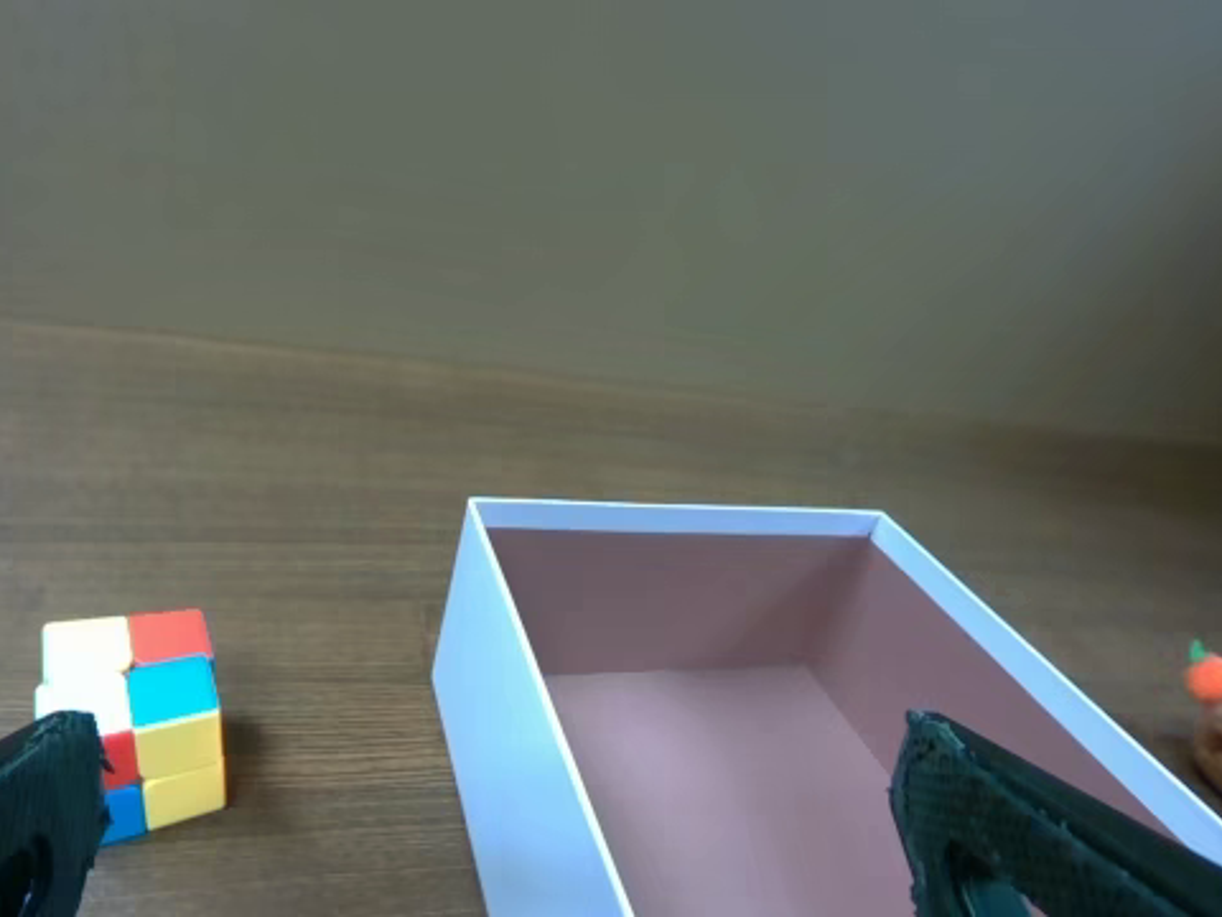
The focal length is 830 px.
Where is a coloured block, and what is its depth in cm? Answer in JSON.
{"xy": [187, 793], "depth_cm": 26.0}
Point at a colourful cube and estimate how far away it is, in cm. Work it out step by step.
Pixel: (126, 663)
Opposite edges: (118, 618), (142, 833)
Size in the image = √((142 - 118)² + (833 - 618)²) = 216 px
Actual size ≈ 6.8 cm
Depth = focal length × actual size / size in the image = 830 × 6.8 / 216 = 26.1 cm
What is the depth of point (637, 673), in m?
0.371
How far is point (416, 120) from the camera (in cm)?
54.0
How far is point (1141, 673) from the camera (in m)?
0.455
